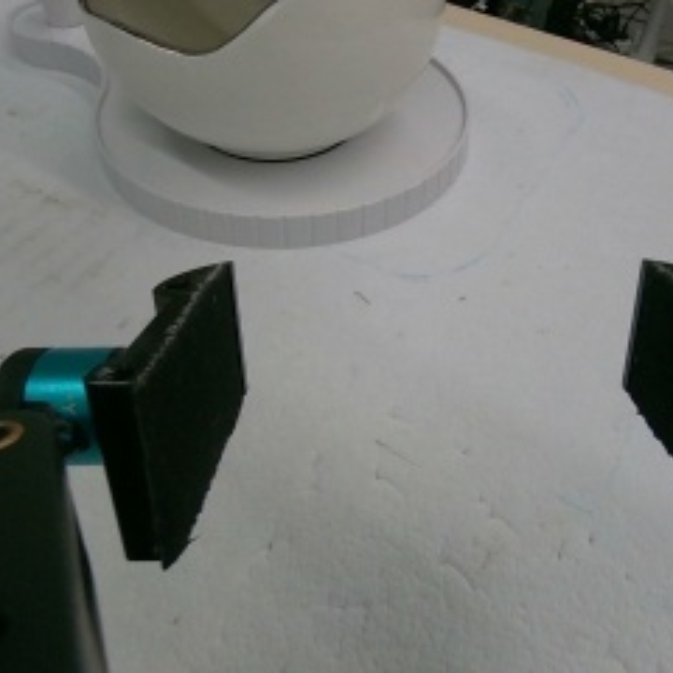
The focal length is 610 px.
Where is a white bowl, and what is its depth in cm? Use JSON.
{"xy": [273, 96], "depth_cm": 20.0}
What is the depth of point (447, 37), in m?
0.357
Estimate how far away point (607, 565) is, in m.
0.160
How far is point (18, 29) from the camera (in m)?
0.312
